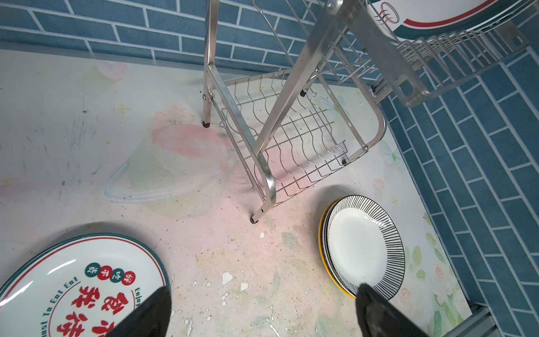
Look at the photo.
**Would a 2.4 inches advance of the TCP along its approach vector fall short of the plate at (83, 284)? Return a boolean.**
True

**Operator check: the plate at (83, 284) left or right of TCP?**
Left, judging by the image.

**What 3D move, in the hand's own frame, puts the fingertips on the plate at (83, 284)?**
The gripper should go 10.1 inches left, 6.2 inches down and 4.5 inches forward.

